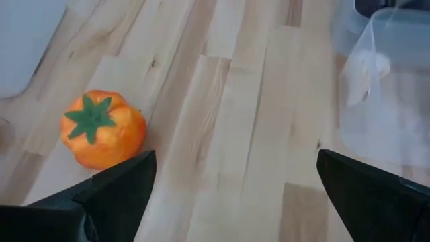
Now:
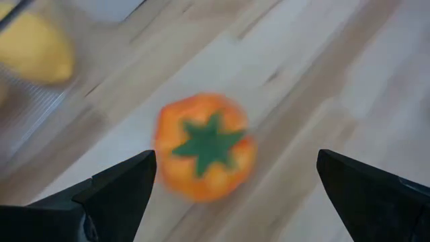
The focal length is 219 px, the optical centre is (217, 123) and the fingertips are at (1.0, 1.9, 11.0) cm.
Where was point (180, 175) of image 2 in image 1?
[82, 148]
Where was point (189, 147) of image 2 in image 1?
[79, 128]
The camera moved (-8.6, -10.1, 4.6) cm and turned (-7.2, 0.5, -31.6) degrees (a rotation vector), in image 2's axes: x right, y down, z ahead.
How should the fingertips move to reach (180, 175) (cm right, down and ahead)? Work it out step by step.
Same point in image 1: (82, 148)
Lens distortion: small
With the camera's turn undone = (82, 148) rotated by (7.2, -0.5, 31.6) degrees = (92, 45)
Disparity in y = 45 − 175 = -130 px
Pixels from centre = 45 − 123 = -78 px
Depth = (focal length × move down − pixels from centre × move ahead) ÷ disparity = (219 × (-10.1) − (-78) × 4.6) ÷ (-130) = (-2211.9 − (-358.8)) ÷ (-130) = -1853.1 ÷ (-130) = 14.3 cm
Right of the camera = (x − centre x) × depth ÷ focal length = (180 − 217) × 14.3 ÷ 219 = -2.4 cm
Down from the camera = (y − centre y) × depth ÷ focal length = (175 − 123) × 14.3 ÷ 219 = 3.4 cm
From the fingertips = (right, down, depth) − fingertips = (-2.4, 3.4, 14.3) − (1.0, 1.9, 11.0) = (-3.4, 1.5, 3.3) cm
Would closing now pinch that exact spot? no
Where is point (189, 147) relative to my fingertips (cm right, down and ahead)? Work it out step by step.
Same point in image 1: (79, 128)
Lens distortion: small
With the camera's turn undone = (79, 128) rotated by (7.2, -0.5, 31.6) degrees = (99, 26)
Disparity in y = 26 − 147 = -121 px
Pixels from centre = 26 − 123 = -97 px
Depth = (focal length × move down − pixels from centre × move ahead) ÷ disparity = (219 × (-10.1) − (-97) × 4.6) ÷ (-121) = (-2211.9 − (-446.2)) ÷ (-121) = -1765.7 ÷ (-121) = 14.6 cm
Right of the camera = (x − centre x) × depth ÷ focal length = (189 − 217) × 14.6 ÷ 219 = -1.9 cm
Down from the camera = (y − centre y) × depth ÷ focal length = (147 − 123) × 14.6 ÷ 219 = 1.6 cm
From the fingertips = (right, down, depth) − fingertips = (-1.9, 1.6, 14.6) − (1.0, 1.9, 11.0) = (-2.9, -0.3, 3.6) cm
Would closing now pinch that exact spot? no
